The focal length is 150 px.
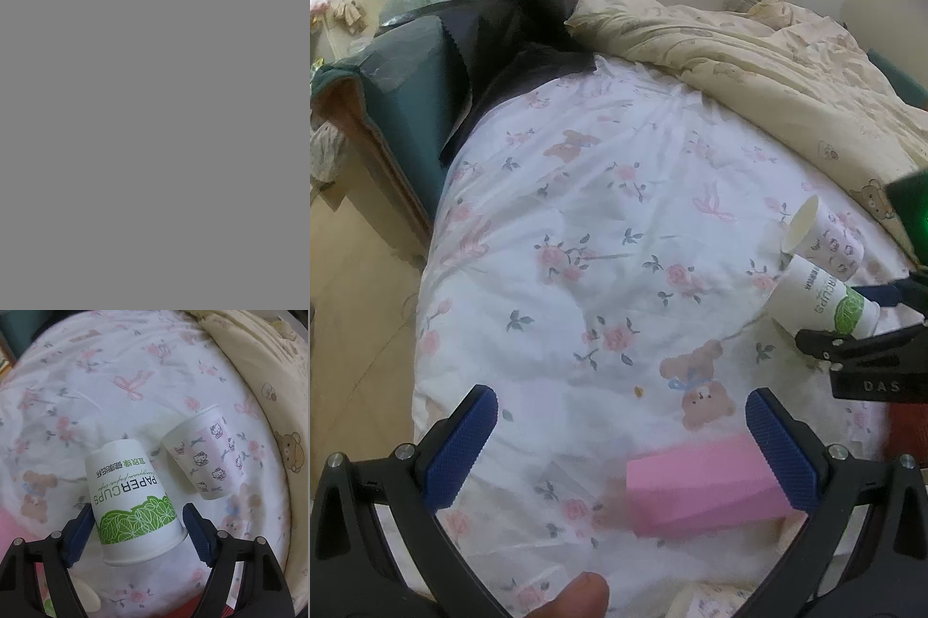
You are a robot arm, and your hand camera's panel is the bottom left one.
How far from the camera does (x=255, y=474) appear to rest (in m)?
0.159

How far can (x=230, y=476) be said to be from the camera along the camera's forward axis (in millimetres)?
108

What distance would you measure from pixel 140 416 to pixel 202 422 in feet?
0.260

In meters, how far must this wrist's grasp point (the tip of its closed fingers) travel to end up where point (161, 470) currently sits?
0.046

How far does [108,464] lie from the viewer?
0.317ft

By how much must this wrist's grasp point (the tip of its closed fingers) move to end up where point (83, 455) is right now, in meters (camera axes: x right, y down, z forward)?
(-0.063, -0.049, 0.014)

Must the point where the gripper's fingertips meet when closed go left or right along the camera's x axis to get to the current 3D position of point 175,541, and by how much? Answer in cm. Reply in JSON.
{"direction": "right", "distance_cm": 2.7}

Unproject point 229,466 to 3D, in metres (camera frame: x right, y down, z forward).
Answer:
(0.062, 0.002, 0.108)

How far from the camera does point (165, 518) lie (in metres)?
0.087

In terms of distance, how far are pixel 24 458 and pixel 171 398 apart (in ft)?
0.664

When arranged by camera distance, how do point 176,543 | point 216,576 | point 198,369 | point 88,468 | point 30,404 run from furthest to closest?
1. point 198,369
2. point 30,404
3. point 88,468
4. point 176,543
5. point 216,576

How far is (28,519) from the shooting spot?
0.114 meters

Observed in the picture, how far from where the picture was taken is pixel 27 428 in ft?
0.446

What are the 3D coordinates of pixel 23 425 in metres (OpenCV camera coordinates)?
(-0.178, -0.055, 0.135)

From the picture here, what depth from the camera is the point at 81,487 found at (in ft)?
0.444

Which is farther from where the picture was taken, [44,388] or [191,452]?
[44,388]

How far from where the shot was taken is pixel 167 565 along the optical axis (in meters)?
0.130

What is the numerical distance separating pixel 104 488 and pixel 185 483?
0.092 metres

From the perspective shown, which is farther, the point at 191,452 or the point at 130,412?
the point at 130,412

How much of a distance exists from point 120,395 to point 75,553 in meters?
0.168

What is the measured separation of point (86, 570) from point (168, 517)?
117 mm

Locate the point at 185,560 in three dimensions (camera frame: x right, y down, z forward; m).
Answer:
(0.037, 0.106, 0.134)

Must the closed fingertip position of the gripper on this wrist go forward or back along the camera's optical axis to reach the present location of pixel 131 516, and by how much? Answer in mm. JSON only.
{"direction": "back", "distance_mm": 47}

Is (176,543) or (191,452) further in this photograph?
(191,452)

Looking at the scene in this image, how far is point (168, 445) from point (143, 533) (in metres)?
0.074

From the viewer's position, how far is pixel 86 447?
14.4 cm

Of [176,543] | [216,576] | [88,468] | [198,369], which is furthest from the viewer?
[198,369]
